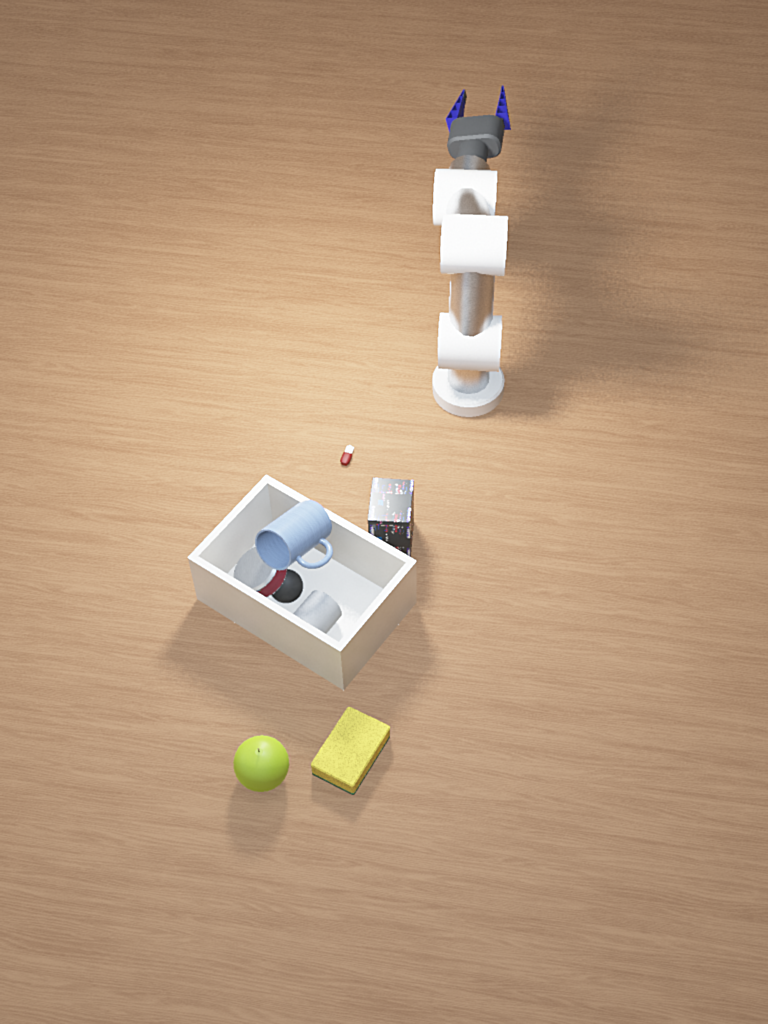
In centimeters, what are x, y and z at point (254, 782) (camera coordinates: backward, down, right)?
(-220.7, 39.8, -19.1)

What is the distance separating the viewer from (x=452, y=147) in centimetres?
271.3

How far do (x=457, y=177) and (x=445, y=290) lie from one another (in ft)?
1.020

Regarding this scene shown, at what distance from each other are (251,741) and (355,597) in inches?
13.34

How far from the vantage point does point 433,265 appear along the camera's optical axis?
9.545 ft

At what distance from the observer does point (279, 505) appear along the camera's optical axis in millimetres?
2483

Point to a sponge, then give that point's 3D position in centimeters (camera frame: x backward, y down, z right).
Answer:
(350, 750), at (-225.8, 35.9, -5.0)

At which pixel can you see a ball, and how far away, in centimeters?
[289,588], 241.0 centimeters

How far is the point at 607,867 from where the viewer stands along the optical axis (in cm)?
217.3

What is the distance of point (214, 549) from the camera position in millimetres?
2407

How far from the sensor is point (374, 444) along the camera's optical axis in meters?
2.649

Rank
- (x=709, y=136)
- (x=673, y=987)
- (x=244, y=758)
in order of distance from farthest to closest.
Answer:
(x=709, y=136), (x=244, y=758), (x=673, y=987)

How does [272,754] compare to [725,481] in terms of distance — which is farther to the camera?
[725,481]

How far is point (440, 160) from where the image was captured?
3.090 m

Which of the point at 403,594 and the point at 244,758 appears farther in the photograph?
the point at 403,594

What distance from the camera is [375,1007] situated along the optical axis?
2.061 meters

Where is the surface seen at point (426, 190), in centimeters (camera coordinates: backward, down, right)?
(-303.7, -65.1, 8.6)

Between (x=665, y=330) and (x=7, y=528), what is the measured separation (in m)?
1.246

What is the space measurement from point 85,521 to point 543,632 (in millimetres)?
801
